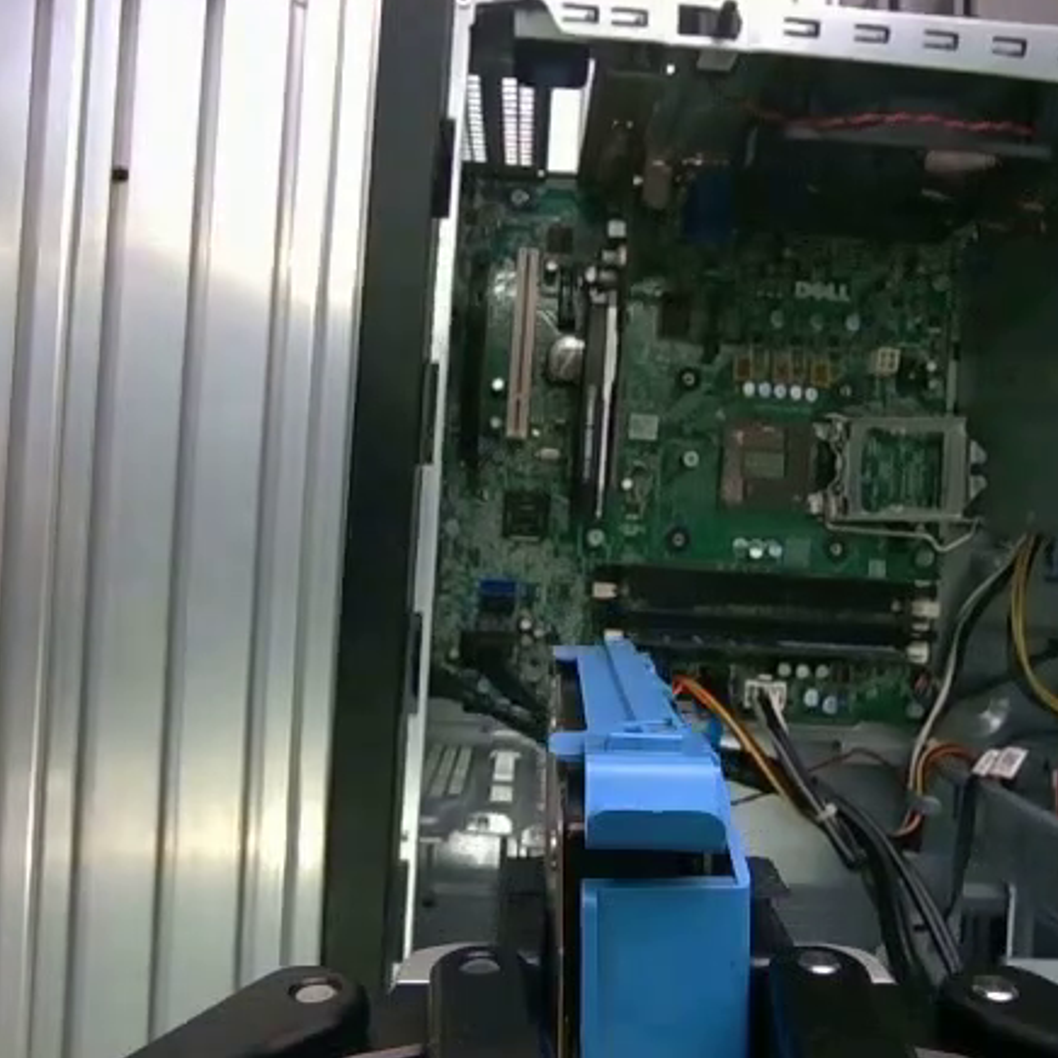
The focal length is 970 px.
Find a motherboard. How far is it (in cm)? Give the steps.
Location: (707, 452)
Opposite edges: (684, 670), (725, 240)
Apparent size = √((725 − 684)² + (670 − 240)²) = 432 px
True size ≈ 20.3 cm
Depth = focal length × true size / apparent size = 970 × 20.3 / 432 = 45.6 cm
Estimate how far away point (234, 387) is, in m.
0.463
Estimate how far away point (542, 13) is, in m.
0.295
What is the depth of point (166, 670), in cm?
45.8
